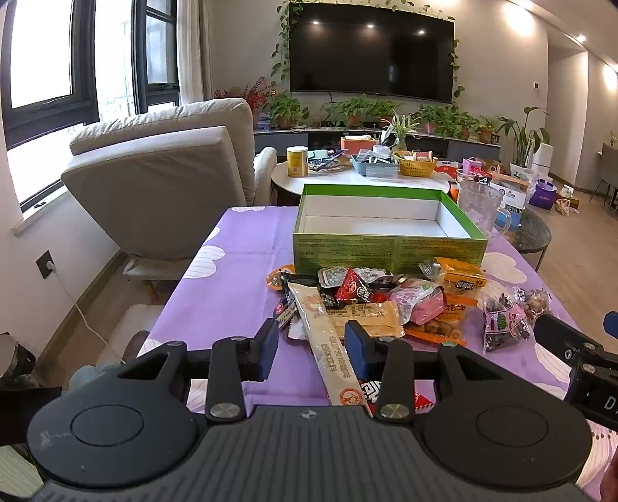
Not the pixel distance, the real one: how far is the spot at pixel (183, 272) from the spot at pixel (187, 248)?
1. 0.3 ft 2. 0.2 ft
1. 0.3 ft
How much distance lies between the spot at pixel (447, 153) and the spot at pixel (116, 211), point to point?
1. 4.5 ft 2. 8.8 ft
2. 8.8 ft
Which is further off, the spot at pixel (447, 153) or the spot at pixel (187, 248)?
1. the spot at pixel (447, 153) 2. the spot at pixel (187, 248)
1. the spot at pixel (447, 153)
How far back from the lens is the spot at pixel (366, 124)?
1. 3.6 ft 2. 7.8 ft 3. 1.6 ft 4. 0.8 ft
2. 7.8 ft
From the camera's point of view, is the spot at pixel (183, 272) more than 2 ft away?
1. No 2. Yes
2. Yes
Identify whichever of the spot at pixel (116, 211) and the spot at pixel (527, 129) lies farther from the camera.
1. the spot at pixel (527, 129) 2. the spot at pixel (116, 211)
1. the spot at pixel (527, 129)
Please tell me the depth of the spot at pixel (334, 24) as seen from the camera.
1. 13.4 ft 2. 6.3 ft 3. 28.6 ft 4. 61.0 ft
2. 6.3 ft
